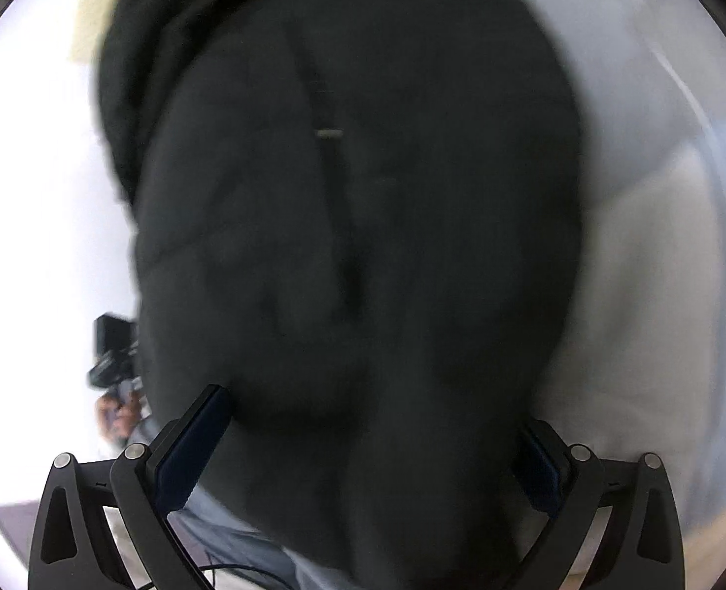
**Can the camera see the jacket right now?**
yes

